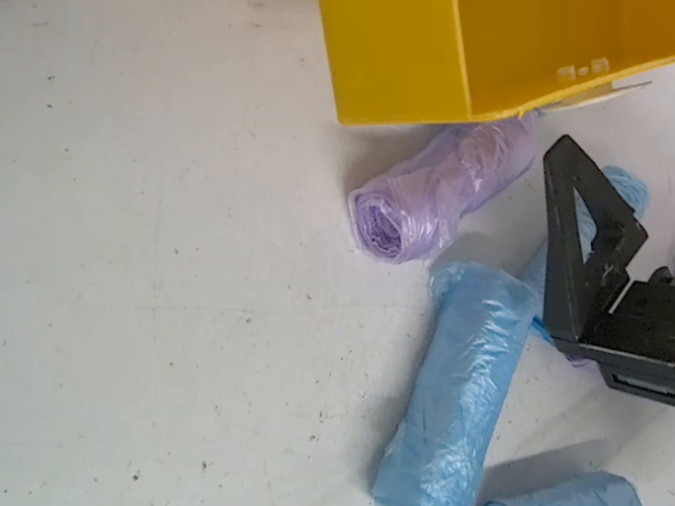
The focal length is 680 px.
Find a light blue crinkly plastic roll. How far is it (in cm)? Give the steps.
Pixel: (485, 302)
Edge pixels: (415, 385), (499, 412)
Apparent size = √((499 - 415)² + (412 - 385)²) = 88 px
Physical size ≈ 4.0 cm
Depth = focal length · physical size / apparent size = 680 · 4.0 / 88 = 30.9 cm
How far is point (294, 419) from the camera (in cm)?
27.6
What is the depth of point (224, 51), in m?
0.262
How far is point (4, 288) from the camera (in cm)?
20.7
